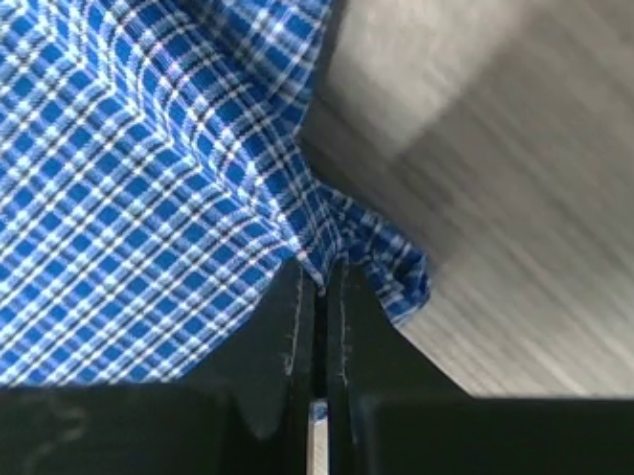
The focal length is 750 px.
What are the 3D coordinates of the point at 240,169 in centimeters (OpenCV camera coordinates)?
(-1.4, -1.3, 14.0)

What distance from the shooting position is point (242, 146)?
0.135m

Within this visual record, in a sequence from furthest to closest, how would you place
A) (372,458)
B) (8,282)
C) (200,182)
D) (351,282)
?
(8,282)
(200,182)
(351,282)
(372,458)

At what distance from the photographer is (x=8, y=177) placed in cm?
16.6

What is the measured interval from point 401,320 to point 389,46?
60 mm

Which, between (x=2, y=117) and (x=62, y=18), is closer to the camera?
(x=62, y=18)

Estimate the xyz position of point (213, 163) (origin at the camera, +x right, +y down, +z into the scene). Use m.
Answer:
(-0.020, -0.014, 0.144)

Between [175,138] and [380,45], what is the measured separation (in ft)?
0.145

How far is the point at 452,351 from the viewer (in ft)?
0.548

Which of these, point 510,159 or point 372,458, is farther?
point 510,159

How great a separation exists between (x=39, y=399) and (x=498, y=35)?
0.114 m

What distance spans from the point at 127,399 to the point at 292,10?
111 millimetres

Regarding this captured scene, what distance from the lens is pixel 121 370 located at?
0.595 feet

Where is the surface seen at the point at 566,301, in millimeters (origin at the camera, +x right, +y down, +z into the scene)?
(50, 13, 151)

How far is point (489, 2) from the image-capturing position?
0.422ft

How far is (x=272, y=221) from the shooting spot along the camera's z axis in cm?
14.7

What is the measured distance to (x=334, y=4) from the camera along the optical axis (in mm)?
139

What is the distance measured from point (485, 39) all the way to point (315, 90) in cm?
3.6

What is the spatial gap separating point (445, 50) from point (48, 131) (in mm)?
84

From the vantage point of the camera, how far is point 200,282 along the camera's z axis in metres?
0.165

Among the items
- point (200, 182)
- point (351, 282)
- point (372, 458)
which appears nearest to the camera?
point (372, 458)

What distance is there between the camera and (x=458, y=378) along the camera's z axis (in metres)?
0.170

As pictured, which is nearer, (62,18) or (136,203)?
(62,18)
